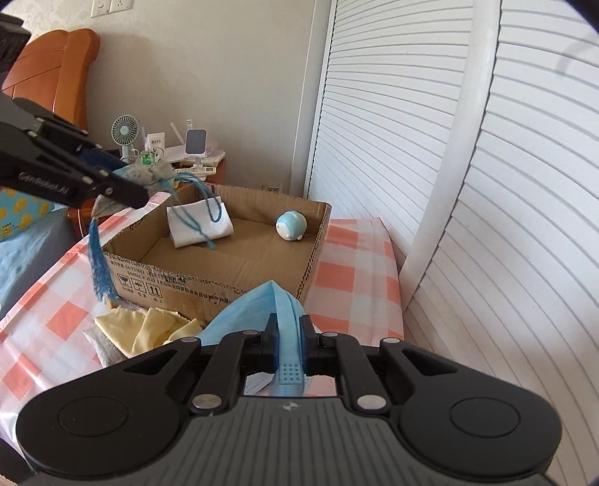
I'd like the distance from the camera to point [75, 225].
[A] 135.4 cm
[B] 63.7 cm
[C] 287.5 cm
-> [B]
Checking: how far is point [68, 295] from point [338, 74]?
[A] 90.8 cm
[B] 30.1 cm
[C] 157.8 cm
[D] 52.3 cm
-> [A]
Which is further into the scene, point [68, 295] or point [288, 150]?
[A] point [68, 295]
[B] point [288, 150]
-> [B]
